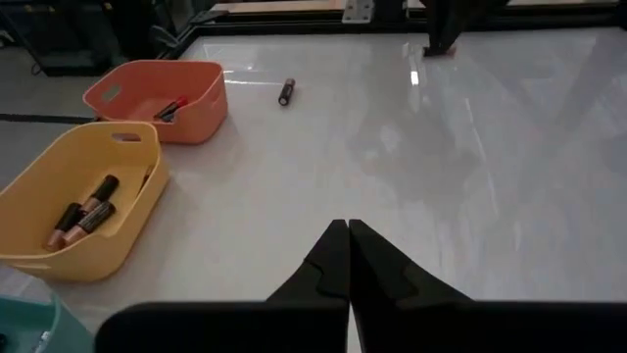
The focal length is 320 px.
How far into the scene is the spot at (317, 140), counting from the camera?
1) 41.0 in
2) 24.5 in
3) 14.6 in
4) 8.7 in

3

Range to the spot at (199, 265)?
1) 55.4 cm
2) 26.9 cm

2

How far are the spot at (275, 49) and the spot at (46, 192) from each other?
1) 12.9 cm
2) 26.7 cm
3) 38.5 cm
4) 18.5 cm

3

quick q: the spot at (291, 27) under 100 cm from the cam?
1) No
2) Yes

2

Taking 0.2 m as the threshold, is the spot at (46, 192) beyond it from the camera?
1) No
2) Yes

2

